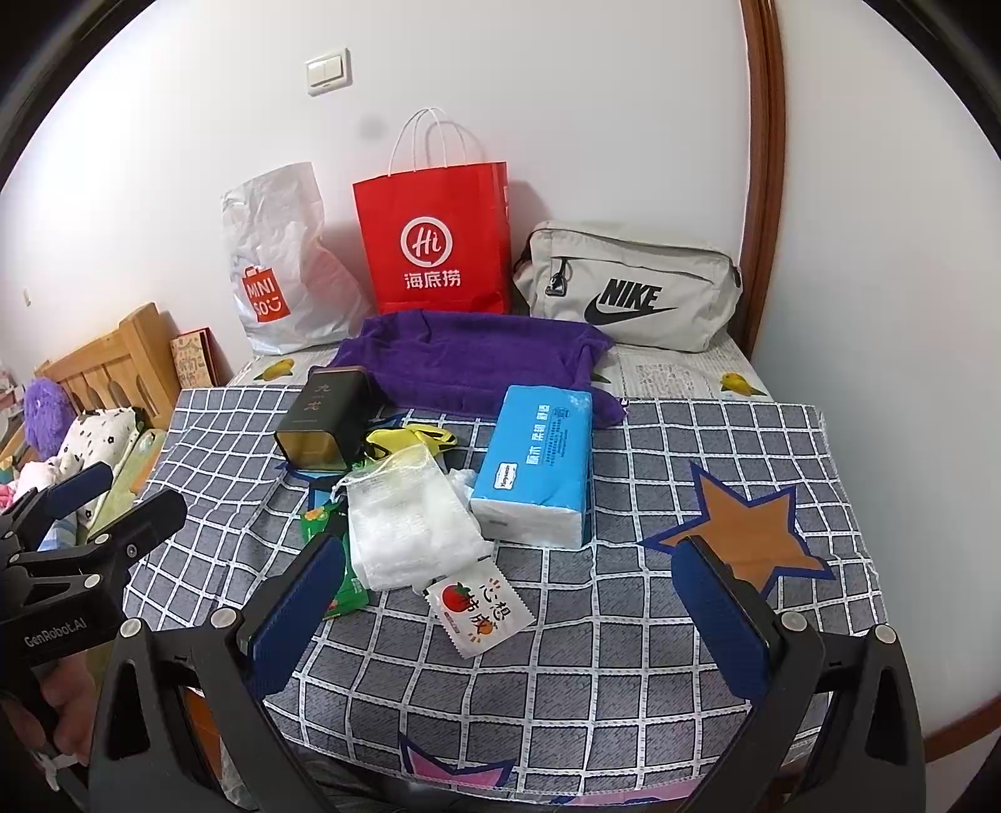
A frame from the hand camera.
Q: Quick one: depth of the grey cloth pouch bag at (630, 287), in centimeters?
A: 53.0 centimeters
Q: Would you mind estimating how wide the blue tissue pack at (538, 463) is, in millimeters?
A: 89 millimeters
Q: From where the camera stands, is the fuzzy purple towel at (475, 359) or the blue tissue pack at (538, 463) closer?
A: the blue tissue pack
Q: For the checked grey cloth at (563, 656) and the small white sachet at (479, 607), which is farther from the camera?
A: the small white sachet
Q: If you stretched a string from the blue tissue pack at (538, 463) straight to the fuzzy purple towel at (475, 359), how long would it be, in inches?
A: 10.7 inches
